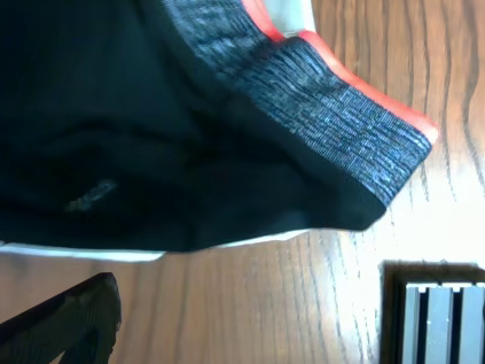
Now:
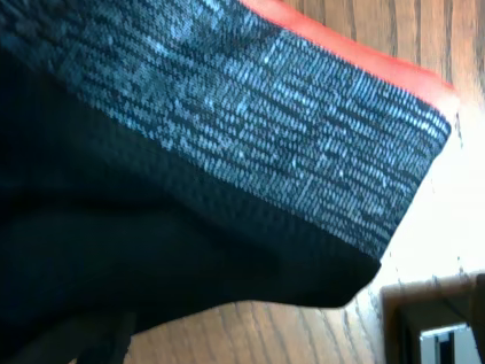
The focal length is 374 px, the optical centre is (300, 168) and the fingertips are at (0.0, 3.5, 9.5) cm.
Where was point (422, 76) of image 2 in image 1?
[419, 117]
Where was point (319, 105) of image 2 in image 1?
[363, 123]
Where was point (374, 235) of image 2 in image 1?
[384, 191]
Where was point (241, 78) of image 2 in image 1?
[328, 106]
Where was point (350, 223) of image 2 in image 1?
[373, 181]
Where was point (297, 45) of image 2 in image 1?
[356, 93]
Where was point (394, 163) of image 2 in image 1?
[398, 157]
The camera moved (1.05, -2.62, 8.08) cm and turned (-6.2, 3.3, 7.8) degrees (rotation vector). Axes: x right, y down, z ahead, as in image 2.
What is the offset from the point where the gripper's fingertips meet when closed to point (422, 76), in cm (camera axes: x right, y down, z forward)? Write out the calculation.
Match in image 1: (419, 117)
Lens distortion: small
Corrected for the turn = (419, 117) rotated by (6.2, -3.3, -7.8) degrees = (387, 62)
Shift in x = 387 − 422 = -35 px
Pixels from centre = 387 − 300 = 87 px
Depth = (focal length × move right − pixels from centre × move ahead) ÷ shift = (374 × 1.05 − 87 × 8.08) ÷ (-35) = (392.7 − 702.96) ÷ (-35) = -310.26 ÷ (-35) = 8.9 cm
Right of the camera = (x − centre x) × depth ÷ focal length = (422 − 300) × 8.9 ÷ 374 = 2.9 cm
Down from the camera = (y − centre y) × depth ÷ focal length = (76 − 168) × 8.9 ÷ 374 = -2.2 cm
From the fingertips = (right, down, depth) − fingertips = (2.9, -2.2, 8.9) − (0.0, 3.5, 9.5) = (2.9, -5.7, -0.6) cm
Between the fingers? no
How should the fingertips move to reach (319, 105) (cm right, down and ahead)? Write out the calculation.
Match in image 1: (363, 123)
Lens distortion: small
Corrected for the turn = (363, 123) rotated by (6.2, -3.3, -7.8) degrees = (333, 75)
Shift in y = 75 − 105 = -30 px
Pixels from centre = 75 − 168 = -93 px
Depth = (focal length × move down − pixels from centre × move ahead) ÷ shift = (374 × (-2.62) − (-93) × 8.08) ÷ (-30) = (-979.88 − (-751.44)) ÷ (-30) = -228.44 ÷ (-30) = 7.6 cm
Right of the camera = (x − centre x) × depth ÷ focal length = (319 − 300) × 7.6 ÷ 374 = 0.4 cm
Down from the camera = (y − centre y) × depth ÷ focal length = (105 − 168) × 7.6 ÷ 374 = -1.3 cm
From the fingertips = (right, down, depth) − fingertips = (0.4, -1.3, 7.6) − (0.0, 3.5, 9.5) = (0.4, -4.8, -1.9) cm
Between the fingers? no
